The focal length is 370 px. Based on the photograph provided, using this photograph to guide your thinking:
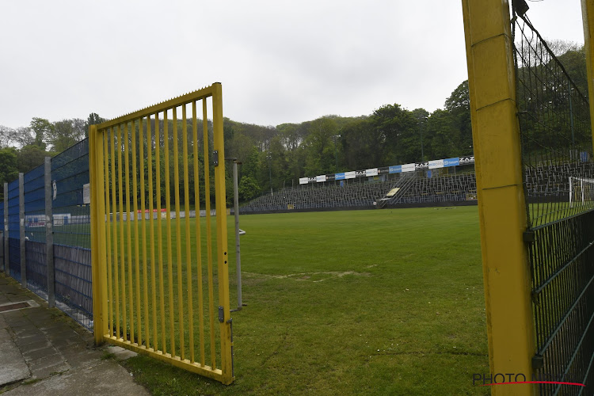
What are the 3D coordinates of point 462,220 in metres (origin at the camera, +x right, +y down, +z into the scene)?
(8.18, 1.12, 18.31)

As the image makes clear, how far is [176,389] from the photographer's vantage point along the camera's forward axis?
274 centimetres

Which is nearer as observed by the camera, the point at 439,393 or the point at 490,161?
the point at 490,161

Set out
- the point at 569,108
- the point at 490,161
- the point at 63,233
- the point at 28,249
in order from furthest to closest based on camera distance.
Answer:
the point at 28,249, the point at 63,233, the point at 569,108, the point at 490,161

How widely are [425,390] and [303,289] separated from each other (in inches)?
138

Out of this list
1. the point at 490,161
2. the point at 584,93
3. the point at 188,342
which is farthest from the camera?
the point at 188,342

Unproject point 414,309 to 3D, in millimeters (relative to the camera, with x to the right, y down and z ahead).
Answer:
(1468, 1389, 4617)

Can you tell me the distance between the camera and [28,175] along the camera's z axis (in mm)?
6598

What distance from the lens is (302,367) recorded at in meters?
3.05

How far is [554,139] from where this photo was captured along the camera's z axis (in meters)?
2.00

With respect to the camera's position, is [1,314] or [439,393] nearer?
[439,393]

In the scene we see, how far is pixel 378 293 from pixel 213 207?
11.0 feet

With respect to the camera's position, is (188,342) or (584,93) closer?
(584,93)

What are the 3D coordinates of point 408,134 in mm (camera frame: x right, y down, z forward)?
(21286, -12196, 70750)

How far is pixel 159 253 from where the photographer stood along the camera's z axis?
3.16 meters

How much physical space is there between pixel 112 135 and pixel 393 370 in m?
3.45

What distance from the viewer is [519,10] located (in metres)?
1.68

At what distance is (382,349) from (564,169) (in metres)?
2.12

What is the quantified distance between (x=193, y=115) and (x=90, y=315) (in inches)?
108

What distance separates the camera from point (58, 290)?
17.2 ft

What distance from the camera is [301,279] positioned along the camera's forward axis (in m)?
6.81

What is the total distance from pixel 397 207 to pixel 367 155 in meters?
35.7

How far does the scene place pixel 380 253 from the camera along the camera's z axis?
9.40 meters
